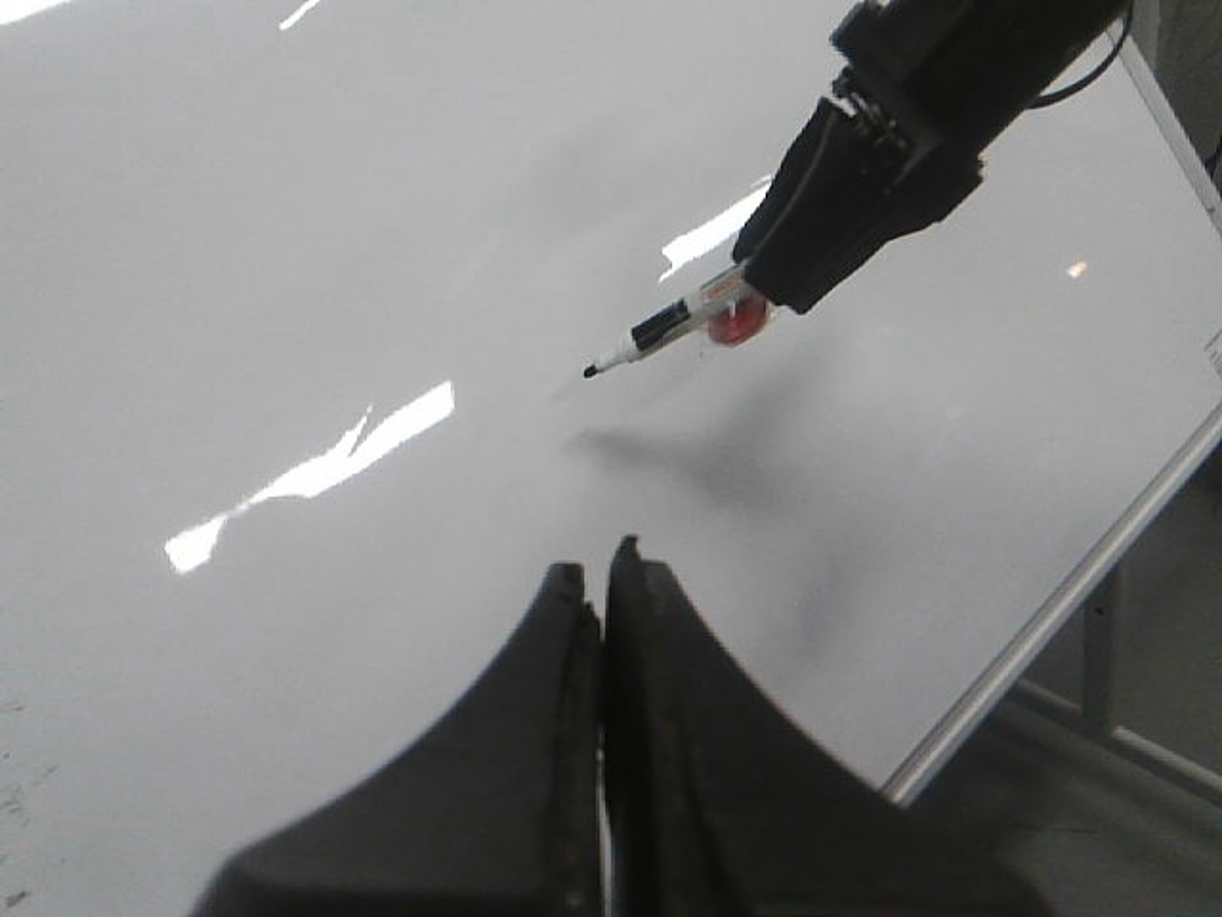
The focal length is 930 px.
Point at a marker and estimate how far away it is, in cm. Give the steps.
Pixel: (728, 287)
Edge pixels: (594, 360), (745, 282)
Size in pixels = √((745 - 594)² + (360 - 282)²) = 170 px
Real size ≈ 7.8 cm
Depth = focal length · real size / size in pixels = 930 · 7.8 / 170 = 42.7 cm
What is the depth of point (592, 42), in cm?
49.6
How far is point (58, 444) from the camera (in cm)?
36.0
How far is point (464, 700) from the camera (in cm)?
8.7
